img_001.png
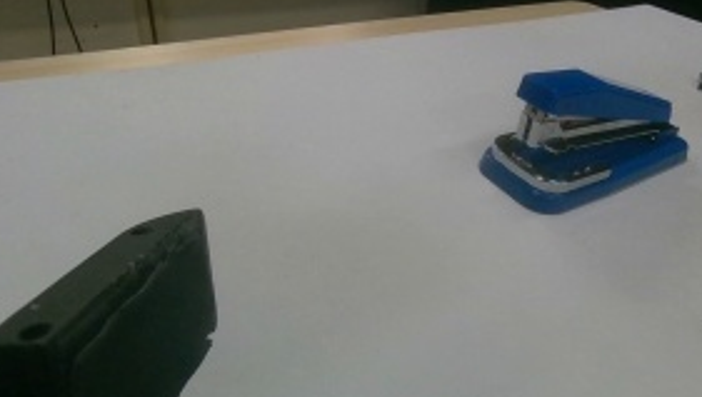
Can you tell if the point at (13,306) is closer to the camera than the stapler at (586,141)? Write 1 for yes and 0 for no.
1
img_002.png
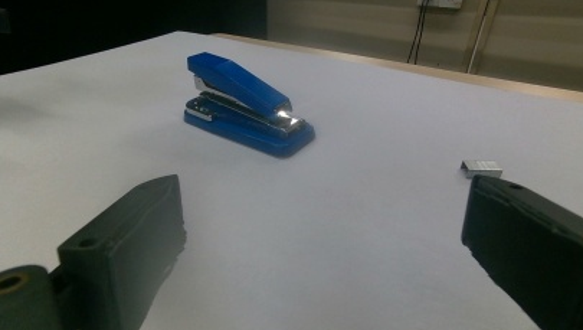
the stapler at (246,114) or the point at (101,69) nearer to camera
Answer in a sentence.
The stapler at (246,114) is in front.
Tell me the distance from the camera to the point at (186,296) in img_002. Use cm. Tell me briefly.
Estimated at 15.6 centimetres.
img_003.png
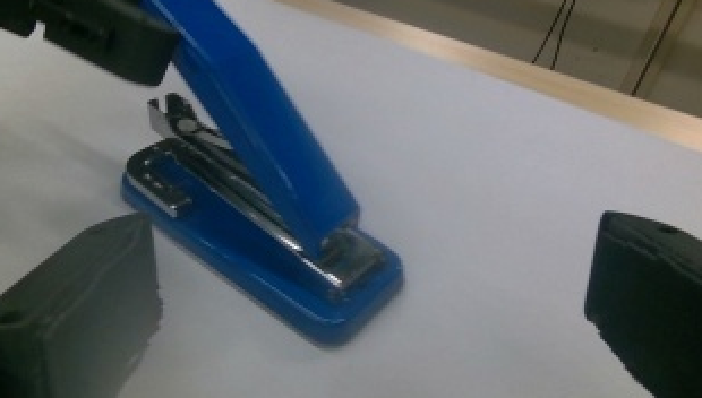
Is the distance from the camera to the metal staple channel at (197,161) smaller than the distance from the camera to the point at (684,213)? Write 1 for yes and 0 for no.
1
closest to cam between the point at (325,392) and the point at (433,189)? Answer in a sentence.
It's the point at (325,392).
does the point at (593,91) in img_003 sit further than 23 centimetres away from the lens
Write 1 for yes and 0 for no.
1
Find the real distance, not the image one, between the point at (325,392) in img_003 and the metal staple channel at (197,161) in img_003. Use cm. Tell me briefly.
~10.8 centimetres
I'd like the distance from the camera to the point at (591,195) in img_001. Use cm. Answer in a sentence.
The depth is 27.0 centimetres.
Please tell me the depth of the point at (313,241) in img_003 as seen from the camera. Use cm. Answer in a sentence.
That's 17.1 centimetres.
